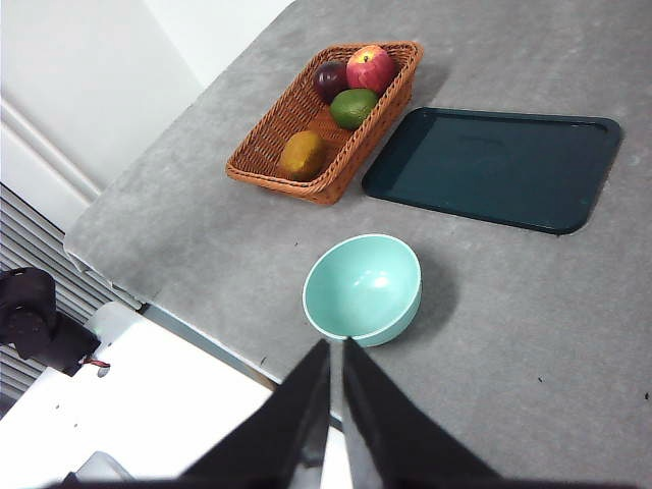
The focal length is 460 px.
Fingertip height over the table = 11.6 inches.
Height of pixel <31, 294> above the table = 5.1 inches.
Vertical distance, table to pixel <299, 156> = 1.9 inches.
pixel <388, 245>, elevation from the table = 1.7 inches.
